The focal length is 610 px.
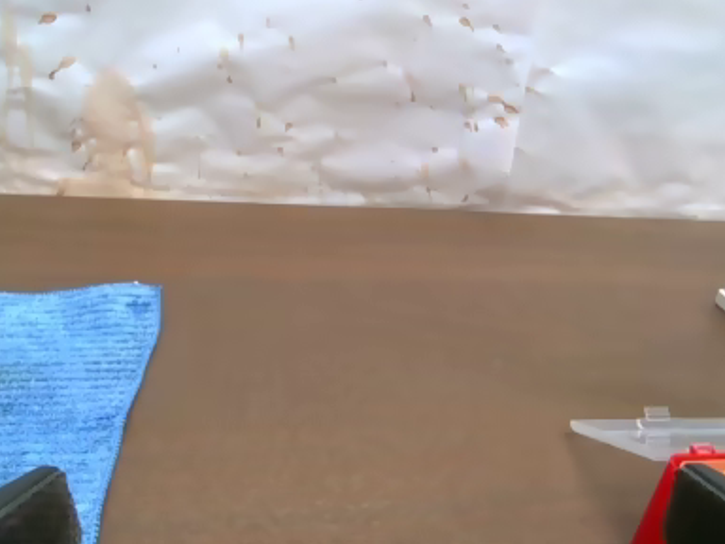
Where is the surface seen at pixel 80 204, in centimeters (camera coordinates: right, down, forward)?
(-26.3, -6.2, 56.6)

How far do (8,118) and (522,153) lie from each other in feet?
1.600

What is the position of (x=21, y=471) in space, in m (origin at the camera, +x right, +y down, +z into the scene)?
(-0.167, 0.097, 0.294)

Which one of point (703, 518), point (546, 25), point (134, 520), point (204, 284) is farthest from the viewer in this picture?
point (546, 25)

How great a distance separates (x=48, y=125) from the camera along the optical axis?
548 mm

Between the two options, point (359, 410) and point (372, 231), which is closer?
point (359, 410)

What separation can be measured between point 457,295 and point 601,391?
135 millimetres

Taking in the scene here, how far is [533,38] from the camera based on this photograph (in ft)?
1.907

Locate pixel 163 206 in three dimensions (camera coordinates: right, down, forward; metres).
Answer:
(-0.190, -0.062, 0.581)

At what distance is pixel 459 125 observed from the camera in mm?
607

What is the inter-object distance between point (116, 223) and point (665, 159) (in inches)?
22.16

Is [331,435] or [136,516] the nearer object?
[136,516]

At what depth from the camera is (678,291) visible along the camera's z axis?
534 mm

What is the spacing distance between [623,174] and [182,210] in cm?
46.2

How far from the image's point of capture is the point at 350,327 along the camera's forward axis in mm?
437

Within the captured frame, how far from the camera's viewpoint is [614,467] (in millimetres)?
344

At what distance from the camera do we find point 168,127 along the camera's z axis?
1.858ft

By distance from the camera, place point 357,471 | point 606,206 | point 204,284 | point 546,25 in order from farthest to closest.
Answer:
1. point 606,206
2. point 546,25
3. point 204,284
4. point 357,471

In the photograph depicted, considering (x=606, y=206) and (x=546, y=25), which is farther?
(x=606, y=206)

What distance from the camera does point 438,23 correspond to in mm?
563

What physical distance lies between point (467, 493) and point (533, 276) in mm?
260

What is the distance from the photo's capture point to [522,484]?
1.068ft

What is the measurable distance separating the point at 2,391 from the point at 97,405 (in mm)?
54
